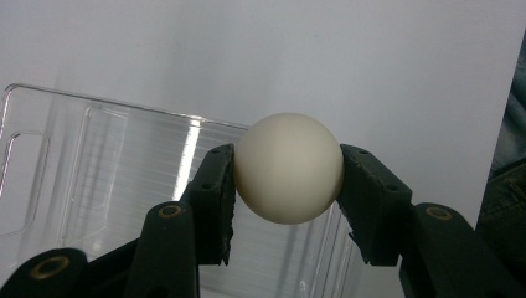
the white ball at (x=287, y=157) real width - 33mm
